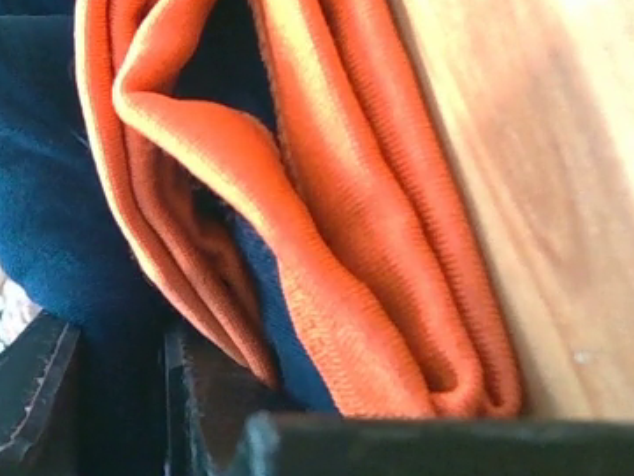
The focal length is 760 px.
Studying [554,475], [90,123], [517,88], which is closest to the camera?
[554,475]

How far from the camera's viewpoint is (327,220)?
0.102 meters

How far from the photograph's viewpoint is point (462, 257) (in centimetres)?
9.5

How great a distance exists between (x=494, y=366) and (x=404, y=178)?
0.080 ft

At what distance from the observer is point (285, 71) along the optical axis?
102mm

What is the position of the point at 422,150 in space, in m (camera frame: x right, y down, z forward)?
(0.012, -0.011, 0.097)

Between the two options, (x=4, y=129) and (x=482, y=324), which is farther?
(x=4, y=129)

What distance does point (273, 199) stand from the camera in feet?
0.318

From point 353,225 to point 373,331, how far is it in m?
0.014

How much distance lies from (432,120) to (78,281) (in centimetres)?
5.8

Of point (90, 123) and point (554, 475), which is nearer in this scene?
point (554, 475)

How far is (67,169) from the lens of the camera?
11.7 cm

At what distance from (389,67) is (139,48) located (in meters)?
0.034

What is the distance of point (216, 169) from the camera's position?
0.098 m

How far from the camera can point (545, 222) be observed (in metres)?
0.086

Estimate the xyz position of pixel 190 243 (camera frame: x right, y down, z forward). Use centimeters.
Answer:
(-1.9, 0.1, 11.2)

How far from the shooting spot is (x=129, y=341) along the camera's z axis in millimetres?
114

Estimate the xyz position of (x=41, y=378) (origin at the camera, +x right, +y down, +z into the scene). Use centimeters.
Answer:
(-3.5, 1.8, 9.2)

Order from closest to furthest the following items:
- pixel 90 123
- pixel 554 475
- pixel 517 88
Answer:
pixel 554 475 < pixel 517 88 < pixel 90 123

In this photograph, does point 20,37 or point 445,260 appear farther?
point 20,37

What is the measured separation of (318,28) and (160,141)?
0.025 meters

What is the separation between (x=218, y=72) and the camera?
11.6 cm
